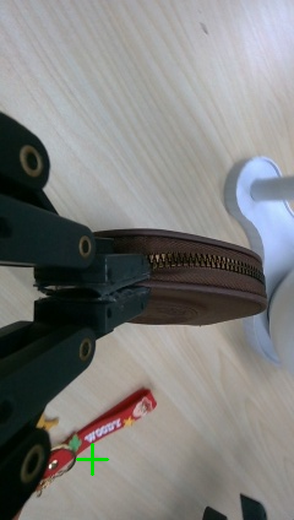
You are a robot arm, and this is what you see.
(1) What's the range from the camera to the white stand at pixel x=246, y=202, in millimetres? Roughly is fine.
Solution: I'd estimate 236mm.
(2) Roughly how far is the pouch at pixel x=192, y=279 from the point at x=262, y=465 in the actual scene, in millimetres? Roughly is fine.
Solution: Close to 368mm.
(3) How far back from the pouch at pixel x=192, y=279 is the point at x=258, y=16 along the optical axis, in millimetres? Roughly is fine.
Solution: Roughly 104mm farther from the camera.
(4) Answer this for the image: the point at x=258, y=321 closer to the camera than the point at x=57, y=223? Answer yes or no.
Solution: no
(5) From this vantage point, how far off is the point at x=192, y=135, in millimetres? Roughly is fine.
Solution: I'd say 217mm.
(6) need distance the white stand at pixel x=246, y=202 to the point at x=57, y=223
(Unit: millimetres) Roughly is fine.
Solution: About 210mm, straight-line.
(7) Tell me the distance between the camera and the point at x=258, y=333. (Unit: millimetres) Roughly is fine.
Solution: 272mm or so.
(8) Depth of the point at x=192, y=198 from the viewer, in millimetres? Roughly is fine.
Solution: Around 228mm.
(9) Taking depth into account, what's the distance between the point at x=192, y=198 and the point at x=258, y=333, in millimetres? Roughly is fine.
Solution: About 153mm apart.
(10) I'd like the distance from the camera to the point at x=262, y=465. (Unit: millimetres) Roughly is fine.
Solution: Approximately 345mm.
